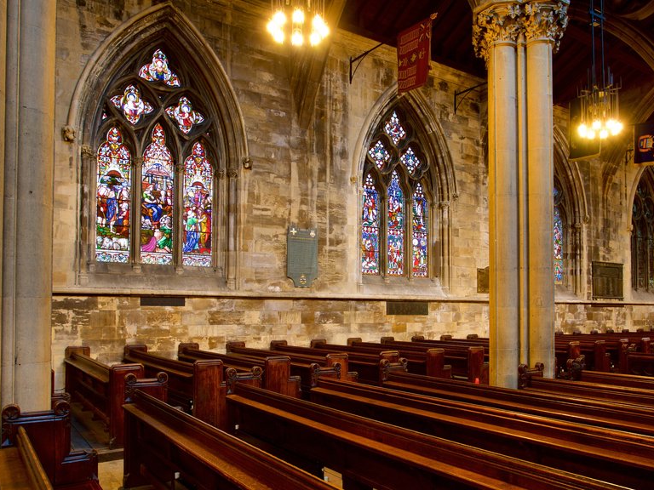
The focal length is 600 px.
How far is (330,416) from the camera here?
422 centimetres

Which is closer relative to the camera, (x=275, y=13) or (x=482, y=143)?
(x=275, y=13)

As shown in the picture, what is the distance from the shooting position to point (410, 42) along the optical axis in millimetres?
12649

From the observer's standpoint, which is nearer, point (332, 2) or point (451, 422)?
point (451, 422)

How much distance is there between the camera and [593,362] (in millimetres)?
10159

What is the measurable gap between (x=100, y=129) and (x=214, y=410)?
753cm

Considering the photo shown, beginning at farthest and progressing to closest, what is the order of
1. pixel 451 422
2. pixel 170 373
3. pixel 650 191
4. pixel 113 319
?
pixel 650 191, pixel 113 319, pixel 170 373, pixel 451 422

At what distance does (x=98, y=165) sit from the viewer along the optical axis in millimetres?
12103

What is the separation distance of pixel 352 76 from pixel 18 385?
12447 millimetres

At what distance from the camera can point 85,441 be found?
23.5 ft

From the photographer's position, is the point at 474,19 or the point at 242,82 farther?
the point at 242,82

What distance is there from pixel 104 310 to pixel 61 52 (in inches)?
190

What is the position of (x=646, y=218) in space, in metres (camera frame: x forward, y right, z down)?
(23.83, 13.06, -1.10)

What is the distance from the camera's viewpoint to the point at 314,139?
14.2m

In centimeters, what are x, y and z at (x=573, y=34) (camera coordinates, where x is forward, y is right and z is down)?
(1577, 663, -566)

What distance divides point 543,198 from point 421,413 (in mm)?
4859

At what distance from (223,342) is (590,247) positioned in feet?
45.9

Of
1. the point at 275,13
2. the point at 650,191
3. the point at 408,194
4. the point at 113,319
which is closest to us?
the point at 275,13

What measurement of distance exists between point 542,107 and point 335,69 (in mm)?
7127

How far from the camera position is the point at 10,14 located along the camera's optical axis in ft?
12.8

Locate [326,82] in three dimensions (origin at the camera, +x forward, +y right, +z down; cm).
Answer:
(1444, 0, -391)

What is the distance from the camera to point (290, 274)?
44.2 ft

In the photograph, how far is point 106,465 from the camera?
642 cm
